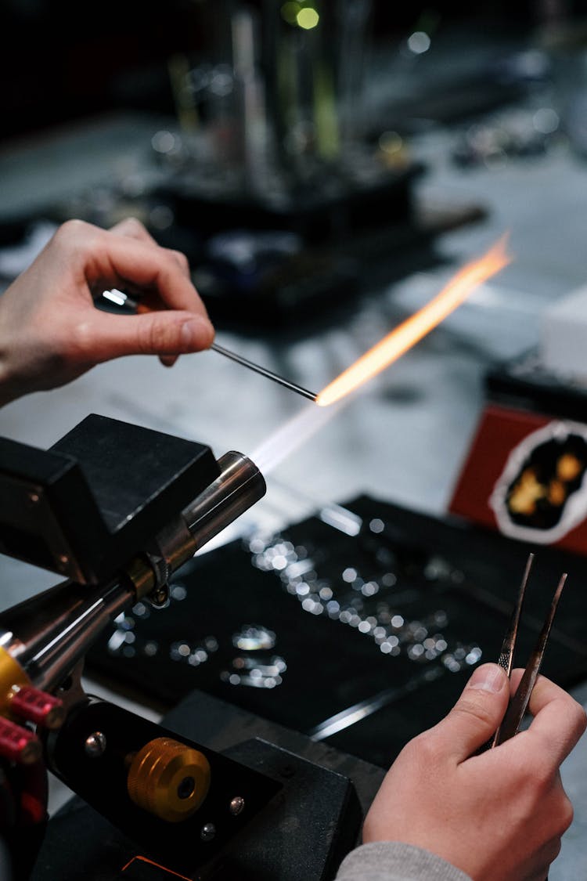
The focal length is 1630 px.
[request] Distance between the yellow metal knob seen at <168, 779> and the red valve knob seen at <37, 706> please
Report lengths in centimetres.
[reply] 10.4
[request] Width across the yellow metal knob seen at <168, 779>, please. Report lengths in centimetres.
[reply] 3.7
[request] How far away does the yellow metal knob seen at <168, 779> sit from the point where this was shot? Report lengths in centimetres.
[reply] 77.8
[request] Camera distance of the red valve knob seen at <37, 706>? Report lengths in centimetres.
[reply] 70.0
